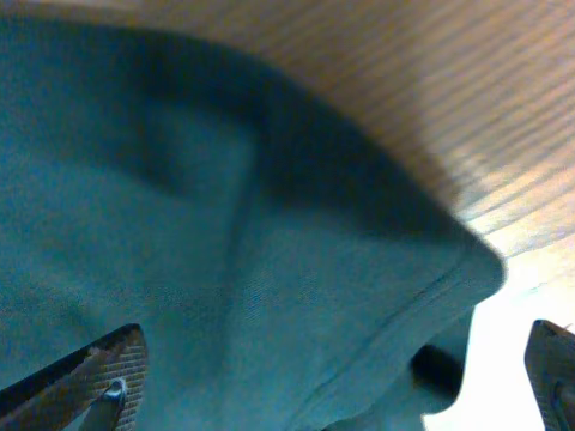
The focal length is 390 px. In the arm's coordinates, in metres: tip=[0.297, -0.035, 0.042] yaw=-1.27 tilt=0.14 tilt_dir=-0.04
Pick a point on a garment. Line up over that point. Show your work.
Garment: pixel (181, 205)
Spot straight below the gripper: (327, 273)
Offset right in the image: about -0.053 m
Offset up in the image: about 0.023 m
Image right, in the arm's axes = (cos(yaw), sin(yaw)) = (cos(-1.27), sin(-1.27)) = (0.296, -0.955)
Image up, in the arm's axes = (-sin(yaw), cos(yaw)) = (0.955, 0.296)
Move = offset right * image right + offset up * image up = -0.053 * (0.296, -0.955) + 0.023 * (0.955, 0.296) = (0.006, 0.057) m
New position = tip + move = (0.297, -0.035) + (0.006, 0.057) = (0.303, 0.022) m
Length of the move = sqrt(0.006^2 + 0.057^2) = 0.057 m
Already lined up (within 0.02 m)? 0.057 >= 0.02, so no
